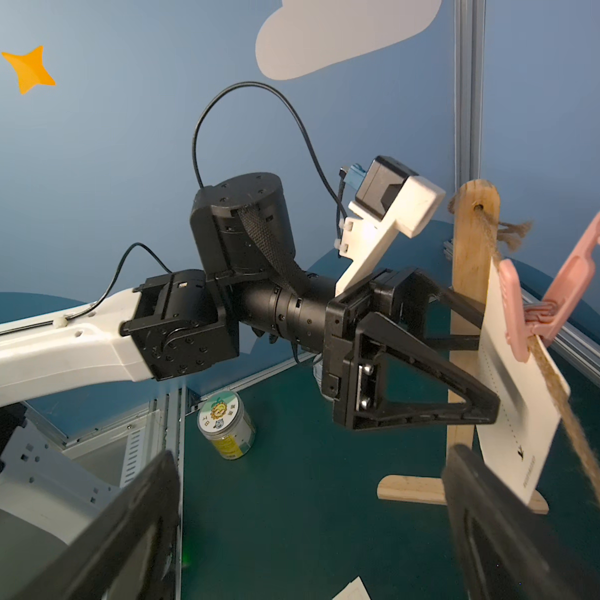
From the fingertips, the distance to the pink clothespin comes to 0.13 m.
